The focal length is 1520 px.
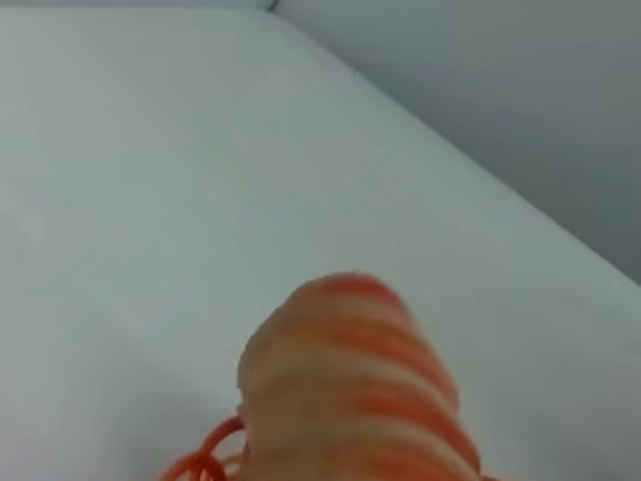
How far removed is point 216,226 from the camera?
57.5cm

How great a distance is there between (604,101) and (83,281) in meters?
0.467

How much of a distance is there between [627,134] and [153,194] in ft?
1.266

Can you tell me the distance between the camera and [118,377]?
440 mm

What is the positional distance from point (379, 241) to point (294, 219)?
0.050 meters

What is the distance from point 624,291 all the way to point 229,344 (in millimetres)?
359

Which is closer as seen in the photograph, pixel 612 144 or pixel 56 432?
pixel 56 432

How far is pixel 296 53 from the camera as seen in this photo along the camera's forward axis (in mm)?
842

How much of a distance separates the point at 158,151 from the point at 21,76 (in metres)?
0.062

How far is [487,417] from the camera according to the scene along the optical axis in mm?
571

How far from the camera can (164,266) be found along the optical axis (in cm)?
51.9

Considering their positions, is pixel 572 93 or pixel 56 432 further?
pixel 572 93

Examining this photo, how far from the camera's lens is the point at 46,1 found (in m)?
0.674

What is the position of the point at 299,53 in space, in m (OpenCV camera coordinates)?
(-0.012, -0.104, 0.846)

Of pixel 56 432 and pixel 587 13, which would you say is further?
pixel 587 13

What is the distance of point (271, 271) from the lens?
568 millimetres

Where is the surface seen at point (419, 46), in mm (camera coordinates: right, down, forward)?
(57, -112, 888)

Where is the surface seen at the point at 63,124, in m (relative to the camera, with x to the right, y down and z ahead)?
(-0.097, -0.044, 0.571)

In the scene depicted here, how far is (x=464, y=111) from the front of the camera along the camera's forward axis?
892 mm

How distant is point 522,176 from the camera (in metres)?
0.892

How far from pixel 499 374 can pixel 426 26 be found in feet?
1.068
